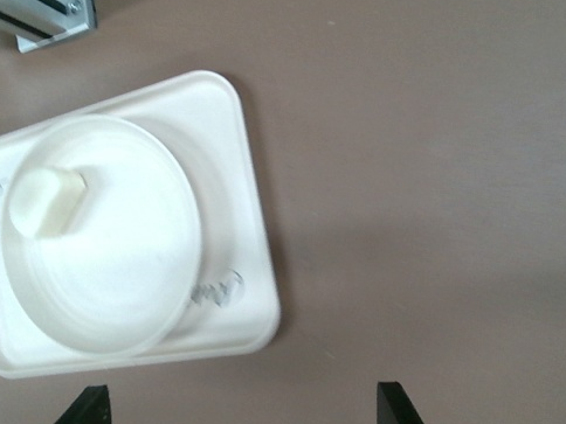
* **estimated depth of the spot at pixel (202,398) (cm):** 36.1
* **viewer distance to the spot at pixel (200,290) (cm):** 35.5
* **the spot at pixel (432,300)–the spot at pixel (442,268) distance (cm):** 2.4
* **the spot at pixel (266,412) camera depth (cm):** 34.5
